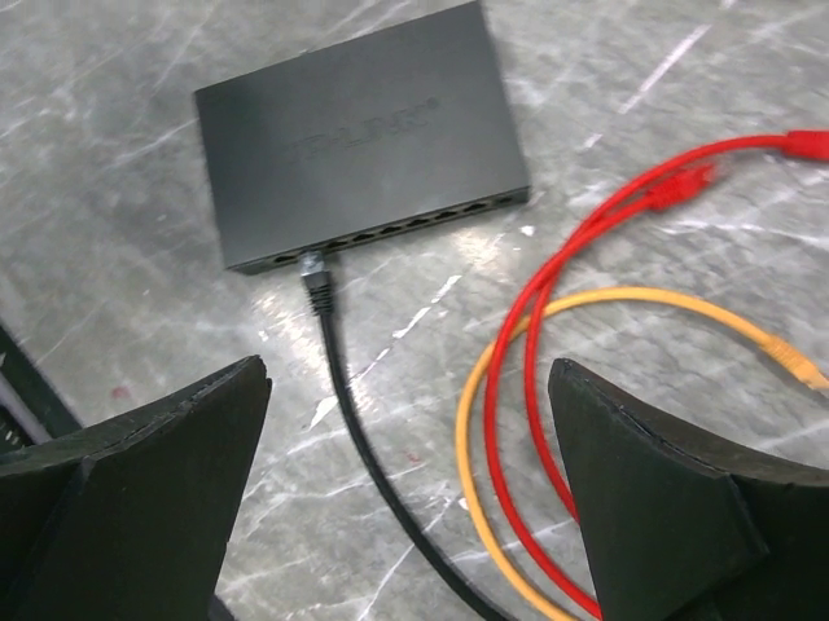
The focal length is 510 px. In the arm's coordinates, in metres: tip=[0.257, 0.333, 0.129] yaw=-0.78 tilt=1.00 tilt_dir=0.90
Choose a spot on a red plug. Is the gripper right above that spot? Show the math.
Red plug: pixel (689, 181)
Where the gripper would land: (454, 369)
Error right in the picture ≈ 0.114 m
Error up in the picture ≈ 0.088 m
Picture right, in the arm's axes = (cos(yaw), sin(yaw)) = (cos(-0.78), sin(-0.78)) = (0.711, -0.703)
Picture up, in the arm's axes = (-sin(yaw), cos(yaw)) = (0.703, 0.711)
Move = error right × picture right + error up × picture up = 0.114 × (0.711, -0.703) + 0.088 × (0.703, 0.711) = (0.143, -0.018) m
Target = tip + move = (0.257, 0.333) + (0.143, -0.018) = (0.400, 0.315) m
Length of the move = √(0.143² + (-0.018)²) = 0.144 m
Lined up (within 0.02 m)? 0.144 ≥ 0.02, so no
